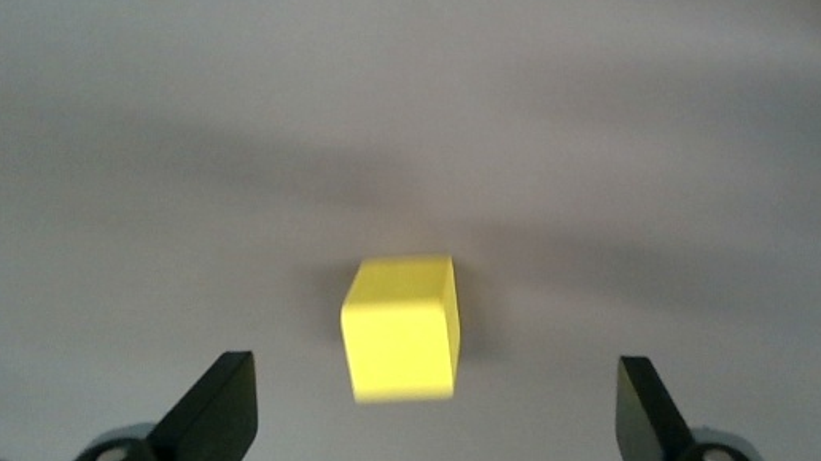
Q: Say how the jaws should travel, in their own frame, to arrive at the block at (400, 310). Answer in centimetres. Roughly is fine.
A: The gripper should go 3 centimetres left, 3 centimetres down and 12 centimetres forward.
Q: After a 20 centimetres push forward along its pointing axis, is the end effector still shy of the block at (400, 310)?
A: No.
